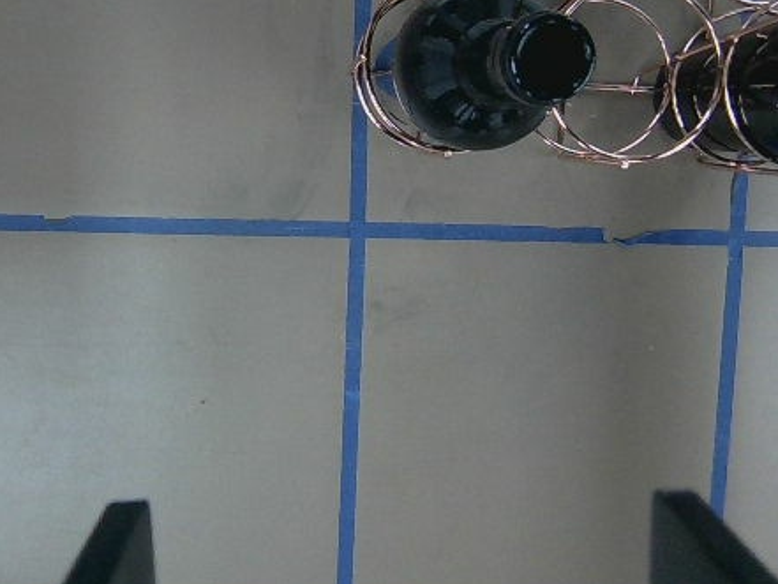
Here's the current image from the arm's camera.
how far in front of the tool tip is the bottle near (486, 60), along the approach
Answer in inches. Round it. Tell me briefly.
5 in more.

Before grasping, in my camera's picture, do I need to go up or down to point straight at the bottle near (486, 60)? Tell me briefly.
Up, in its own frame.

The bottle near (486, 60): left or right of the hand? Tell me briefly.
Right, I think.

